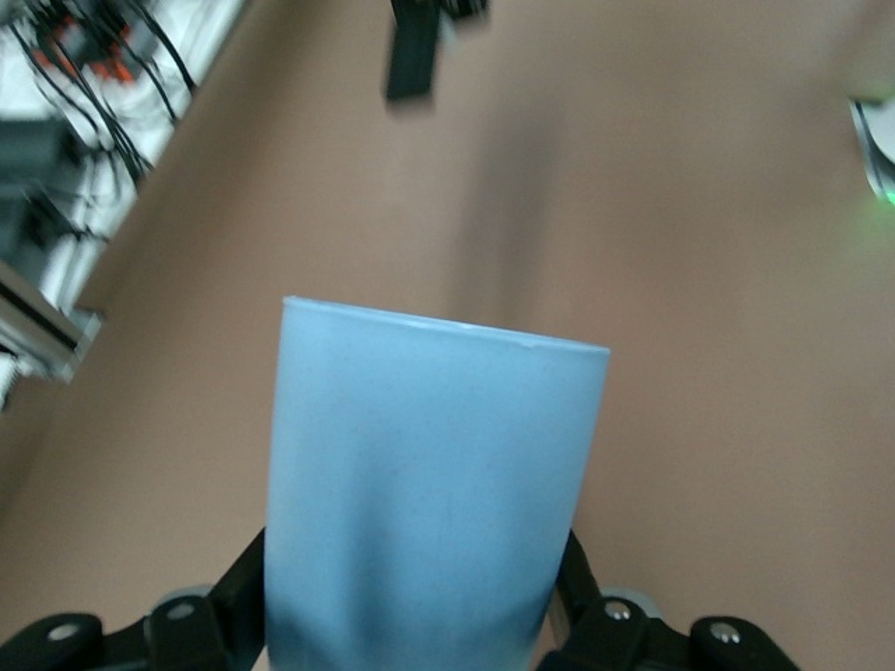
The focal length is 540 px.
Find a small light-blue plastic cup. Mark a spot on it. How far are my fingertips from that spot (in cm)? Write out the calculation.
Where the fingertips would meet: pixel (417, 546), depth: about 16.4 cm
Small light-blue plastic cup: pixel (430, 450), depth: about 9.7 cm
Forward = object depth - fingertip depth = 9.7 - 16.4 = -6.7 cm
Right of the fingertips: about 0.6 cm
Down from the fingertips: about -4.3 cm
Straight-line distance = sqrt(forward^2 + right^2 + down^2) = sqrt((-6.7)^2 + 0.6^2 + (-4.3)^2) = 8.0 cm
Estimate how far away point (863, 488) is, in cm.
49.9
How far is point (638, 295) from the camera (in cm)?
57.2
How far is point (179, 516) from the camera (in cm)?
45.9
